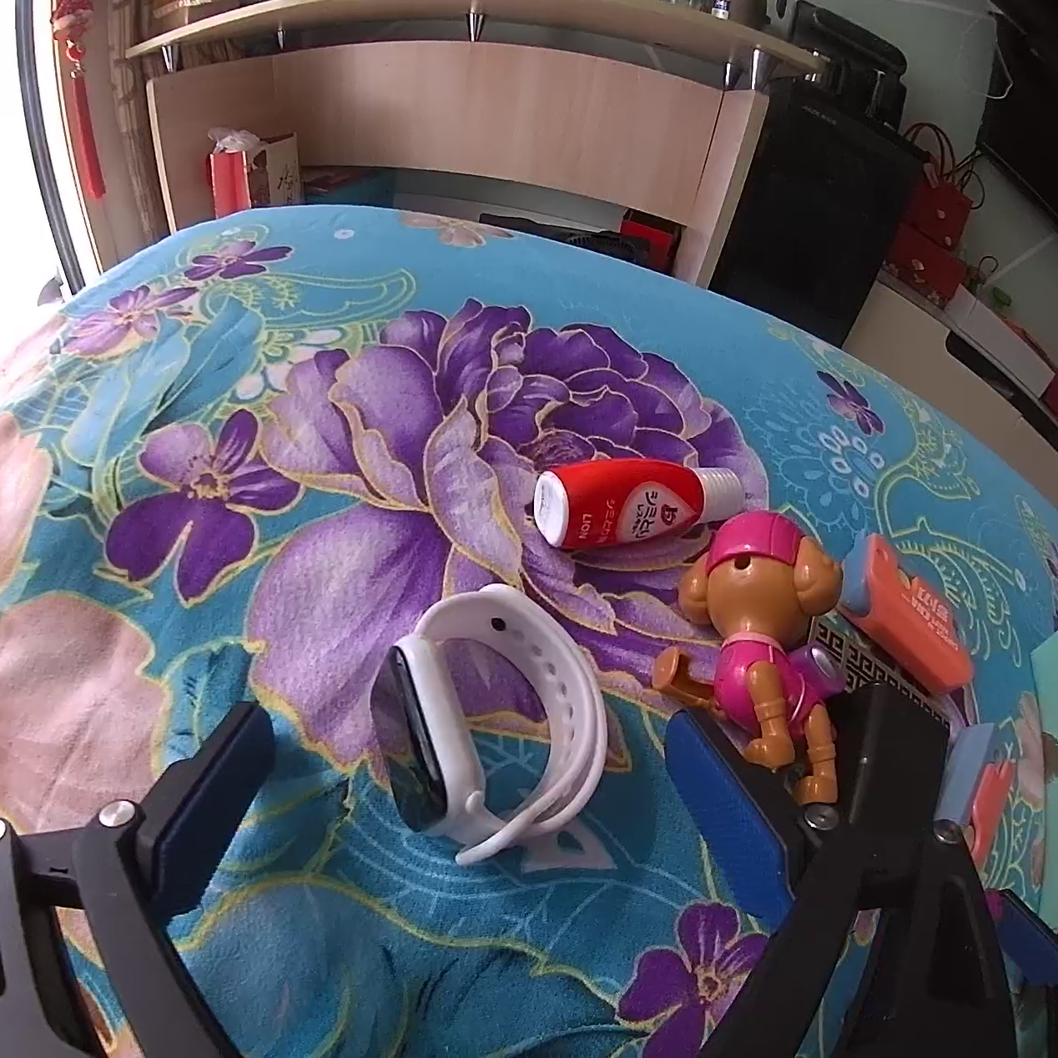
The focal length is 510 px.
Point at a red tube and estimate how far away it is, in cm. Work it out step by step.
Pixel: (602, 502)
Opposite edges: (633, 458), (643, 538)
Apparent size = √((643 - 633)² + (538 - 458)²) = 81 px
Real size ≈ 2.4 cm
Distance from the camera = focal length · real size / apparent size = 510 · 2.4 / 81 = 15.1 cm
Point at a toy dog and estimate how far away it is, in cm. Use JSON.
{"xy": [763, 577], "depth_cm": 11.7}
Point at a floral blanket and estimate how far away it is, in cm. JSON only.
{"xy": [290, 430], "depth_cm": 16.8}
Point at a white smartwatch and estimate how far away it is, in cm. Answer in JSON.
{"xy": [430, 754], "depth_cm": 8.6}
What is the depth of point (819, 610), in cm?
11.1
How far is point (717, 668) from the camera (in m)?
0.119
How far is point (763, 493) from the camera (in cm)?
17.4
